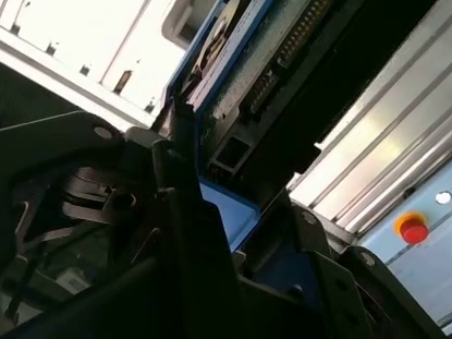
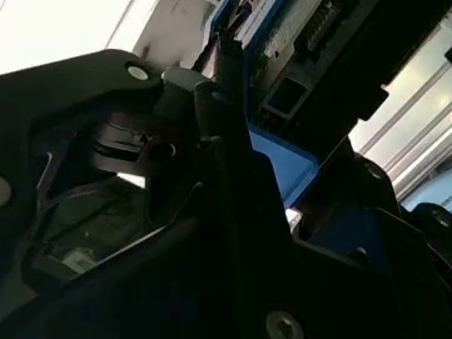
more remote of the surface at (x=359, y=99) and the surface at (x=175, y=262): the surface at (x=359, y=99)
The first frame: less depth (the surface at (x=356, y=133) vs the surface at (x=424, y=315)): the surface at (x=424, y=315)
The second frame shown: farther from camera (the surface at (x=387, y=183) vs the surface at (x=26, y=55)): the surface at (x=26, y=55)
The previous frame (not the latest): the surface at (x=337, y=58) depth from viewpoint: 11.2 centimetres
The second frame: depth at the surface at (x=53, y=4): 46.8 centimetres
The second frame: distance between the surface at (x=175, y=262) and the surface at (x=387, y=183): 7.0 centimetres
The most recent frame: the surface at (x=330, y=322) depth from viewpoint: 7.8 centimetres
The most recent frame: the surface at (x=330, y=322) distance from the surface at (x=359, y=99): 6.1 centimetres
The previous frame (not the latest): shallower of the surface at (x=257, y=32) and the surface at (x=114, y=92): the surface at (x=257, y=32)
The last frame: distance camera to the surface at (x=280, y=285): 7.3 centimetres
